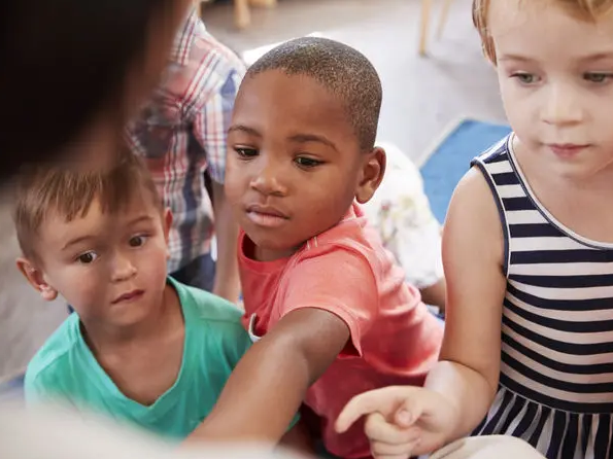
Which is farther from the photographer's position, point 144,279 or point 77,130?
point 144,279

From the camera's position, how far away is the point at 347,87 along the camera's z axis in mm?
719

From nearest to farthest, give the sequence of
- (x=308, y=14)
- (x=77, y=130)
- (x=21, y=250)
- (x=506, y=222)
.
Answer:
(x=77, y=130)
(x=21, y=250)
(x=506, y=222)
(x=308, y=14)

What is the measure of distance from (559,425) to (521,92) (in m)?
0.33

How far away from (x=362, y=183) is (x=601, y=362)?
28 cm

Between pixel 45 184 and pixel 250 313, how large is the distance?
0.36m

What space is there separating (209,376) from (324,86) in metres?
0.34

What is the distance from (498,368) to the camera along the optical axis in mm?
705

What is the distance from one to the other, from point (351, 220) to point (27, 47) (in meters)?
0.56

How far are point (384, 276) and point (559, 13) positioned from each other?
12.9 inches

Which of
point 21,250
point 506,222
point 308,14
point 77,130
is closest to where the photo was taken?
point 77,130

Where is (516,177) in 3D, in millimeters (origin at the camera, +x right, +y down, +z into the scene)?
(184, -46, 680)

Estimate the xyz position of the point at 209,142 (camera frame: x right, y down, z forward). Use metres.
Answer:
(-0.13, -0.12, 1.05)

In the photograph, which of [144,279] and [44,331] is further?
[44,331]

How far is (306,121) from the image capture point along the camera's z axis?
0.70 m

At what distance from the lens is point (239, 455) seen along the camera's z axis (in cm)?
31

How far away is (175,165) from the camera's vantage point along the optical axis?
104 centimetres

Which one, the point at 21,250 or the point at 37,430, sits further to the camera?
the point at 21,250

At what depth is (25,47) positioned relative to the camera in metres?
0.21

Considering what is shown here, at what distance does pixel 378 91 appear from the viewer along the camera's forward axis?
2.49 ft

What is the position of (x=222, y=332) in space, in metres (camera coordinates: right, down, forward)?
(-0.09, 0.11, 0.84)

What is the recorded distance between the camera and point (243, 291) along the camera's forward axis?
2.69 feet

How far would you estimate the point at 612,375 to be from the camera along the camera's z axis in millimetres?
702
